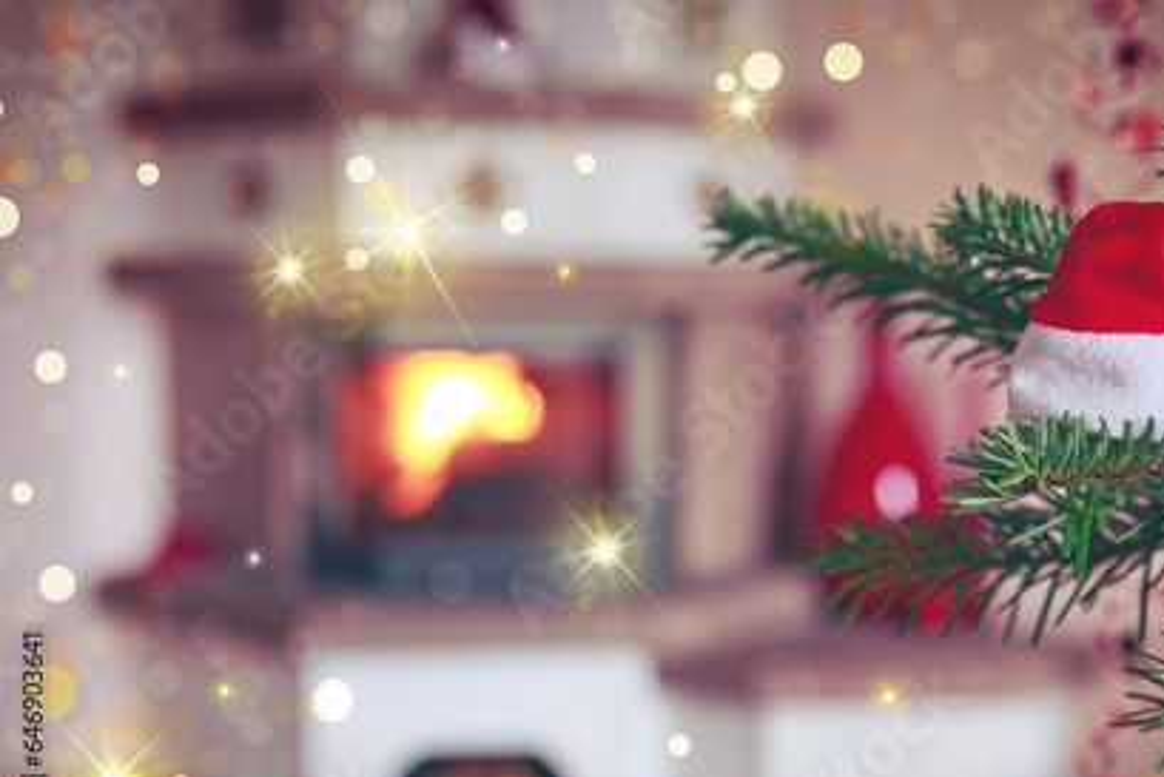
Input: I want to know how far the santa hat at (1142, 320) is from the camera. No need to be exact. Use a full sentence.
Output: The picture puts the santa hat at (1142, 320) at a depth of 67 centimetres.
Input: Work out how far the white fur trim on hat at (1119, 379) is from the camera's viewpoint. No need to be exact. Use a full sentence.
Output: The white fur trim on hat at (1119, 379) appears at a camera distance of 67 centimetres.
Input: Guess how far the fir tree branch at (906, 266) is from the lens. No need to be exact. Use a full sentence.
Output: The estimated depth of the fir tree branch at (906, 266) from the camera is 72 centimetres.
